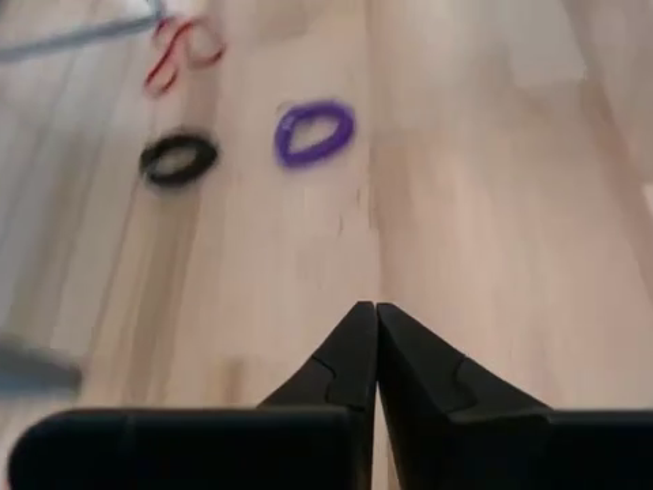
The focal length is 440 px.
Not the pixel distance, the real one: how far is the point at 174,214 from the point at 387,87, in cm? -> I get 16.2 cm.
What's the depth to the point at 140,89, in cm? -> The camera is 35.0 cm from the point at 140,89.
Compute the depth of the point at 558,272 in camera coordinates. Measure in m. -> 0.213 m from the camera.
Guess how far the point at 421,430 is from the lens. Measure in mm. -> 67 mm, roughly.
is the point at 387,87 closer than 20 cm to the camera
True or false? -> false
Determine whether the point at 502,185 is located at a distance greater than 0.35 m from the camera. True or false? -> false
